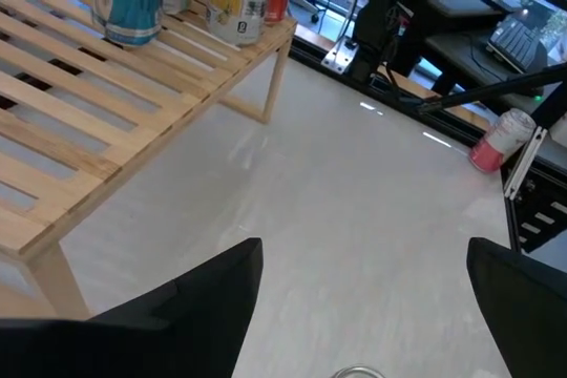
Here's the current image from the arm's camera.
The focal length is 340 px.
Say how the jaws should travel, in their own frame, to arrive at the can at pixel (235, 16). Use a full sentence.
Getting the fingertips onto the can at pixel (235, 16) requires moving 4.0 inches left, 4.1 inches up and 10.5 inches forward.
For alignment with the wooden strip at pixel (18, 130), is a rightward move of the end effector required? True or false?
false
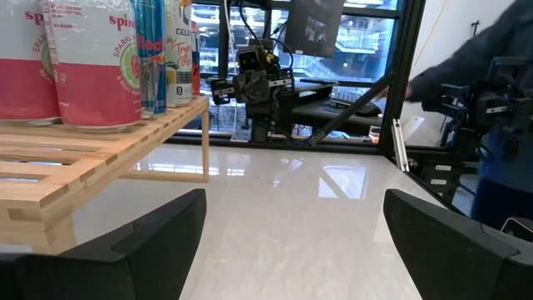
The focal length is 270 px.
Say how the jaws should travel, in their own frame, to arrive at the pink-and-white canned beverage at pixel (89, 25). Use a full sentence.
Getting the fingertips onto the pink-and-white canned beverage at pixel (89, 25) requires moving 5.8 inches left, 3.0 inches up and 5.0 inches forward.
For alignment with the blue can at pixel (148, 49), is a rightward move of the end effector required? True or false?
false
